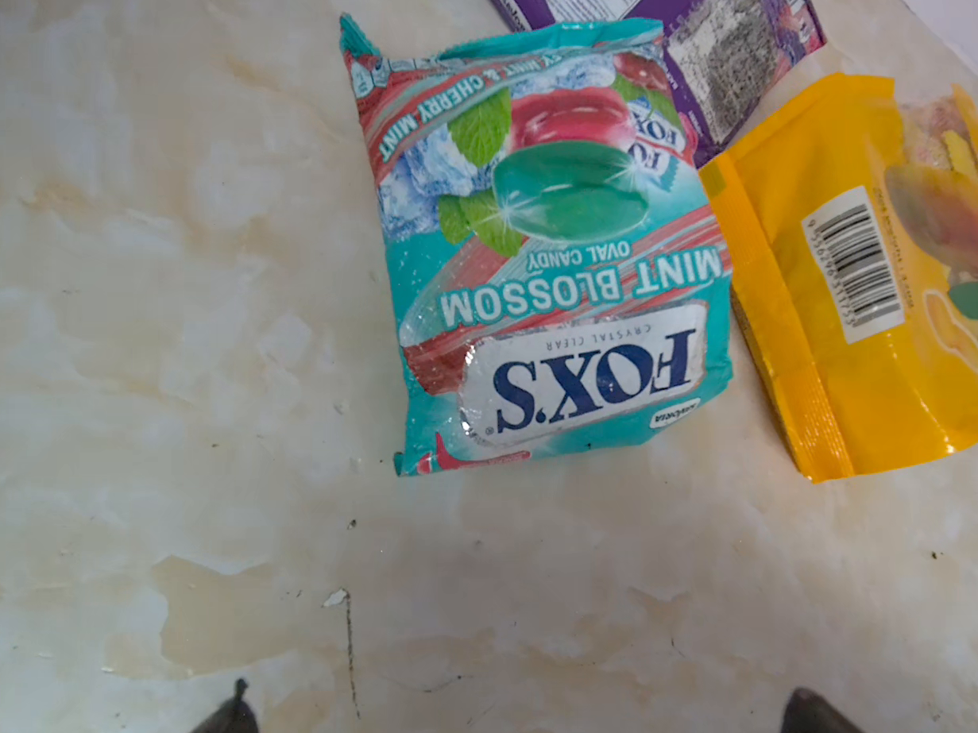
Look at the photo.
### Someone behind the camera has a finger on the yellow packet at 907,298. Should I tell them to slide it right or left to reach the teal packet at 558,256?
left

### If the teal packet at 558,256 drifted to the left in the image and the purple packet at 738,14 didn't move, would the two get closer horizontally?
no

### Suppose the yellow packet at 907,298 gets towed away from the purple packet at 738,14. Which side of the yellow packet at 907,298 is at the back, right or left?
left

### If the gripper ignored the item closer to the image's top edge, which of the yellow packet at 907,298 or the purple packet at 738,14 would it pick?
the yellow packet

